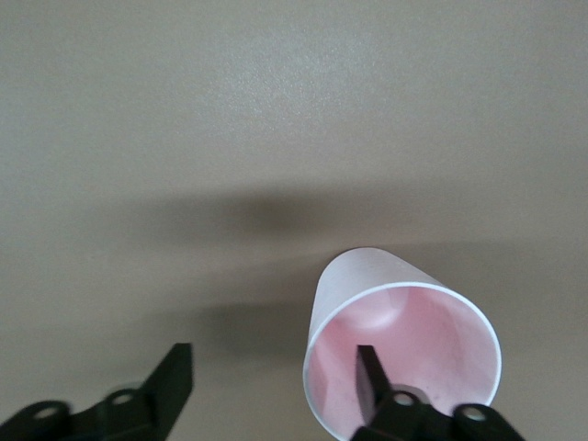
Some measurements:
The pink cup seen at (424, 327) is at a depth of 0.190 meters.
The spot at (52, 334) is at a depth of 0.216 meters.
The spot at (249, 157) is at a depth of 0.197 meters.
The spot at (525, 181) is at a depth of 0.203 meters.
